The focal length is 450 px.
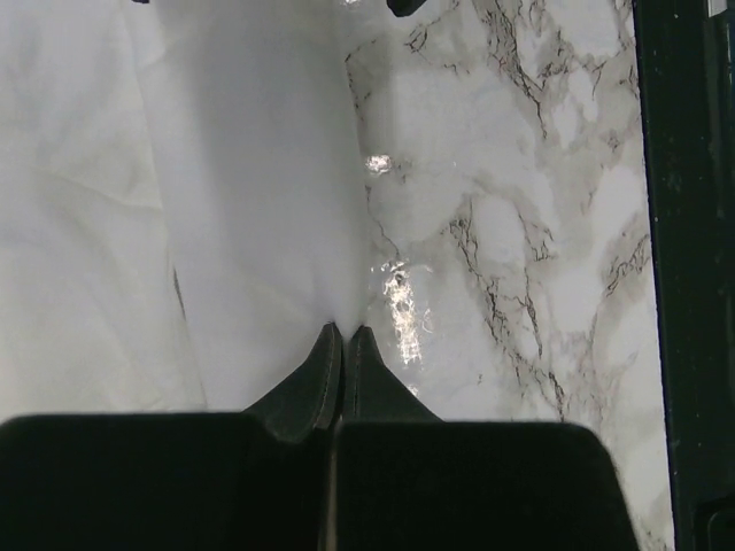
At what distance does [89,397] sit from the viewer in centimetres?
18.5

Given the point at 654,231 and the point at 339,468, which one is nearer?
the point at 339,468

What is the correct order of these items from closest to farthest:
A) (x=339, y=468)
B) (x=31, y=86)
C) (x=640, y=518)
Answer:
1. (x=339, y=468)
2. (x=31, y=86)
3. (x=640, y=518)

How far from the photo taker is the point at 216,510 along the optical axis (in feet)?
0.11

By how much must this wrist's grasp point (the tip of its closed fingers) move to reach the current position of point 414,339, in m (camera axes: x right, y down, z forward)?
(0.027, 0.009, 0.069)

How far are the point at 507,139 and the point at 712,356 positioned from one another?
7.10 inches

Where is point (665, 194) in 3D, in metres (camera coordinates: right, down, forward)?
(0.165, -0.048, 0.249)

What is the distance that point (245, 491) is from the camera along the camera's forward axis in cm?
3.9

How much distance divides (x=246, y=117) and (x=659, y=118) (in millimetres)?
220

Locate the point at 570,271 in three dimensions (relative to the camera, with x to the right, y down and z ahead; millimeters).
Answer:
(105, -5, 236)

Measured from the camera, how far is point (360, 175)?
205 mm

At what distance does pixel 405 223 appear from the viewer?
21.4 centimetres

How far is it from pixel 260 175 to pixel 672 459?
0.908ft

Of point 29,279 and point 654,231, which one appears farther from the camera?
point 654,231

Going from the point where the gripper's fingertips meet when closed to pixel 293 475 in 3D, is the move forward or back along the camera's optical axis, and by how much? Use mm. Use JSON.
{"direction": "back", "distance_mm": 101}

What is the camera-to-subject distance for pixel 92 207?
0.18 m

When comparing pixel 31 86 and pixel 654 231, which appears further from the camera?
pixel 654 231

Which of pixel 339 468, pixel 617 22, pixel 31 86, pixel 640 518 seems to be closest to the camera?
pixel 339 468

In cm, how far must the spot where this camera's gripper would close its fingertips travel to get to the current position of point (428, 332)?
7.9

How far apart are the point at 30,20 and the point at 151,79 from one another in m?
0.05

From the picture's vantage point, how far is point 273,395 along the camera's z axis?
3.49 inches

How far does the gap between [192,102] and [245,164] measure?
3.2 cm

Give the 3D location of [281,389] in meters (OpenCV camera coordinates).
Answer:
(-0.018, 0.022, 0.091)

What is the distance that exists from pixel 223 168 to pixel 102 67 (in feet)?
0.20

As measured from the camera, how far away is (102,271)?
7.14 inches

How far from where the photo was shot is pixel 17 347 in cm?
17.8

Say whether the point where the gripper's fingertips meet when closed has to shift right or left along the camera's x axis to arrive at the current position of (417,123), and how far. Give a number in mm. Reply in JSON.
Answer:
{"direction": "right", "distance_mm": 29}
